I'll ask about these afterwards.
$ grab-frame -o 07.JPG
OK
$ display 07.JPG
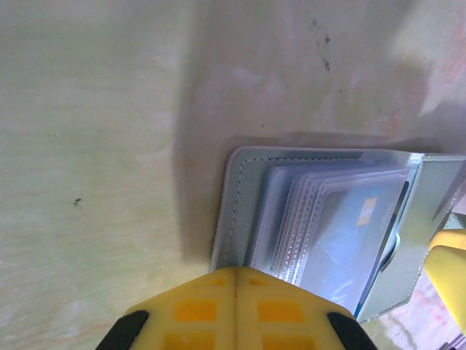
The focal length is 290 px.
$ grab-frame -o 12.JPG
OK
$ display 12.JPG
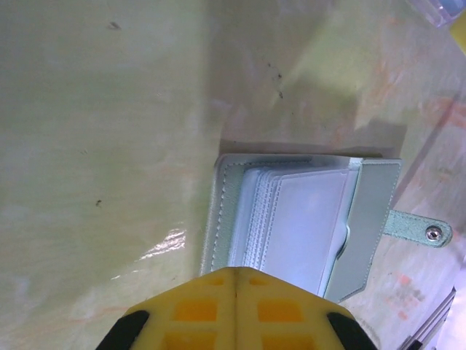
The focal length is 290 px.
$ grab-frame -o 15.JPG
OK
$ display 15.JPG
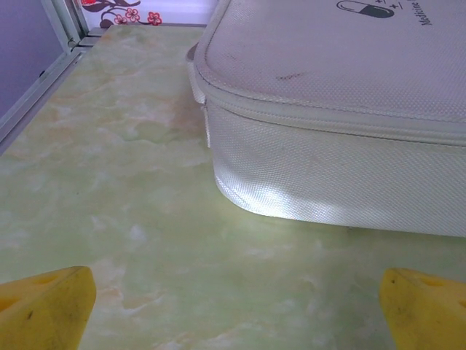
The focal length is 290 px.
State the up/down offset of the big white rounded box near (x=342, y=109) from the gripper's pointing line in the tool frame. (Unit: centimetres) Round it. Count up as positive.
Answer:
4
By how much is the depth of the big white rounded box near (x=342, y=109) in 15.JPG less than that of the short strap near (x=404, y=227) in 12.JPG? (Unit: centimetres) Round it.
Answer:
10
